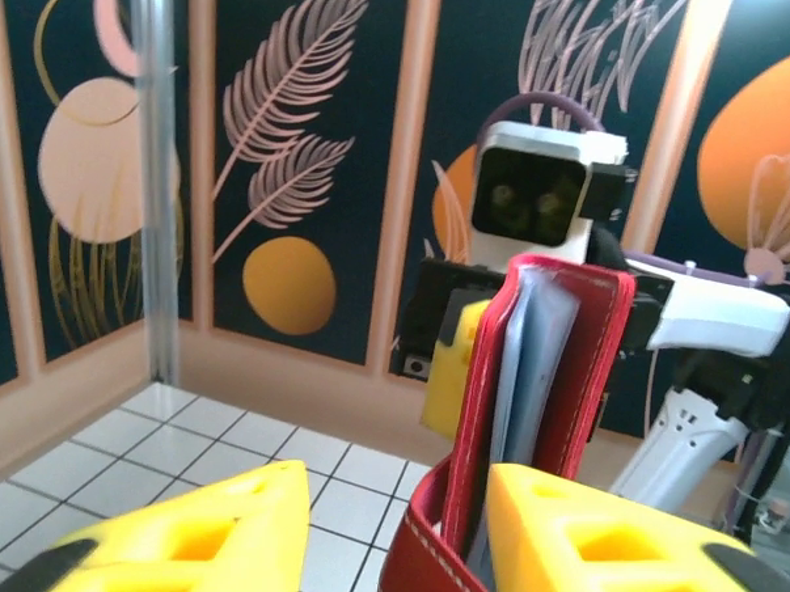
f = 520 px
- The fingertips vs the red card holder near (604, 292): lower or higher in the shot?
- lower
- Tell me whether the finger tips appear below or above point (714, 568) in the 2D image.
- above
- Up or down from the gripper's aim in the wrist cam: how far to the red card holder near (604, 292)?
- up 2.0cm
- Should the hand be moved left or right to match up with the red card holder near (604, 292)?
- right
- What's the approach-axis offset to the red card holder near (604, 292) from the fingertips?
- 4.0cm
